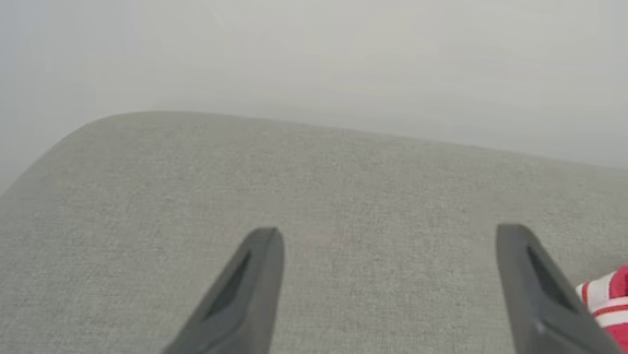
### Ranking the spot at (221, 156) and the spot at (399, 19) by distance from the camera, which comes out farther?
The farther one is the spot at (399, 19).

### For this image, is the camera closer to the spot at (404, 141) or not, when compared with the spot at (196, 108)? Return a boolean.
true

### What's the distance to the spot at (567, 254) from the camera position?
That's 13.8 inches.

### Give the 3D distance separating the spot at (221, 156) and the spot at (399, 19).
Close to 9.7 inches.

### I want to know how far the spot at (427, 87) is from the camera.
24.0 inches, roughly.

